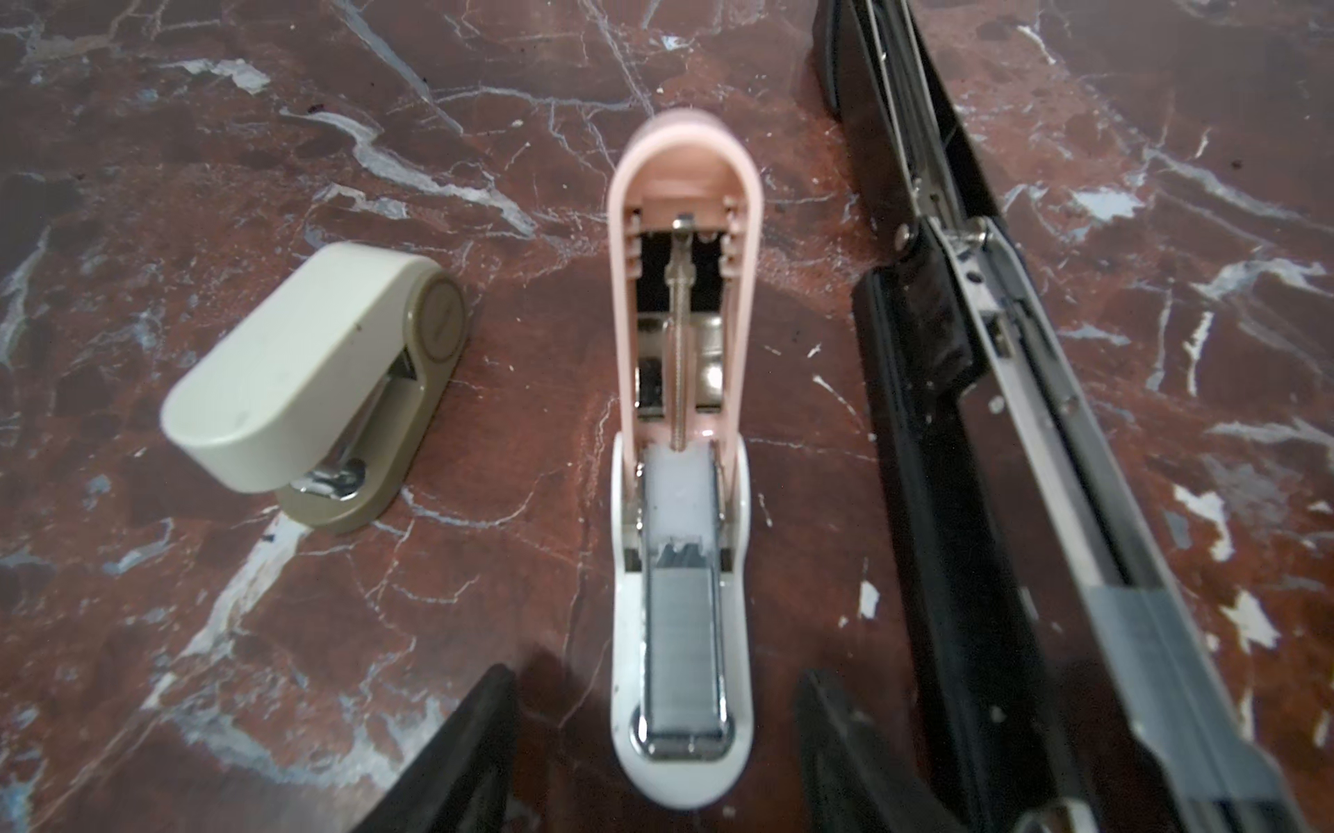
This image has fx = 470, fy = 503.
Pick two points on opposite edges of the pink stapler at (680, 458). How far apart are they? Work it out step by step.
Actual size ≈ 2.6 cm
Opposite edges: (614, 458), (747, 460)
Apparent size = sqrt((747 - 614)^2 + (460 - 458)^2) = 133 px
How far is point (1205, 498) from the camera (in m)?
0.115
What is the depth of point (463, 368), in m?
0.135
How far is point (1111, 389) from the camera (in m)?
0.128
